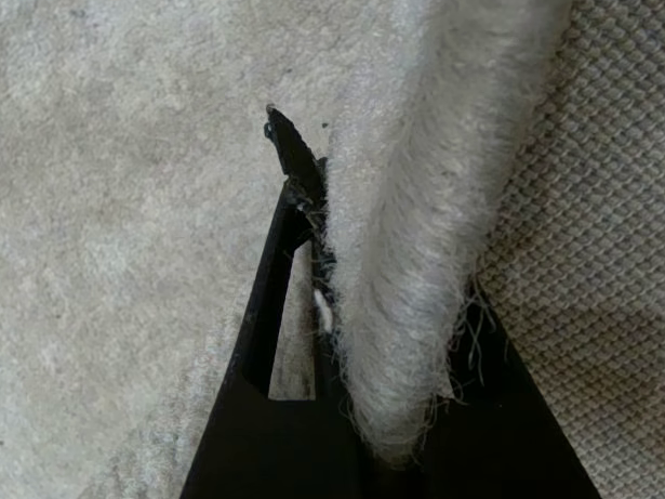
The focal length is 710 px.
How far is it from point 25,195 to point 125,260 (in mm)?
55

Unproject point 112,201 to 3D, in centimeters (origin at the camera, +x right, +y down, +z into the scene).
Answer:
(-9.6, -2.1, 30.0)

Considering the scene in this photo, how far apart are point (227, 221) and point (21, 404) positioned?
17.1 centimetres

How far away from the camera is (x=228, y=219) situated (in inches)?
11.40

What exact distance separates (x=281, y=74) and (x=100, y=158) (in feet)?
0.301

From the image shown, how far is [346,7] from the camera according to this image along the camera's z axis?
23.9cm

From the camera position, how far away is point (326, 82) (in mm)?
254

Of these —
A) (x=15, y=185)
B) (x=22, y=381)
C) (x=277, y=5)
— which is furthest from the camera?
(x=22, y=381)

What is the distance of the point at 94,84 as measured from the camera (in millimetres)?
277

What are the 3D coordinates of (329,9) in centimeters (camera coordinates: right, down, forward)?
(-0.1, -8.4, 24.1)

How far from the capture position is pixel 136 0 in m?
0.256

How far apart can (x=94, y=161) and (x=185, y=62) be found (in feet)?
0.212

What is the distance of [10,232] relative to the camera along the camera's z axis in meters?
0.321

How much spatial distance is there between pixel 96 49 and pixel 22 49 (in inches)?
1.38

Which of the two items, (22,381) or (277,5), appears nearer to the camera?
(277,5)

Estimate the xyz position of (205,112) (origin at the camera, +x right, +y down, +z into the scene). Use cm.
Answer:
(-4.9, -5.4, 27.1)

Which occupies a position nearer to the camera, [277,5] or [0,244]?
[277,5]

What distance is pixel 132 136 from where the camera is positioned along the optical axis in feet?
0.931

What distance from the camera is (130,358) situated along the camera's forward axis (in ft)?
1.095

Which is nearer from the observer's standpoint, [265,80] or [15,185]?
[265,80]

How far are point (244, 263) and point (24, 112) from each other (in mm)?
115

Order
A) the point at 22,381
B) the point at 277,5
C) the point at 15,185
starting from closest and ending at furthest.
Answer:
the point at 277,5
the point at 15,185
the point at 22,381

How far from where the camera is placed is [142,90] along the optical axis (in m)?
0.273
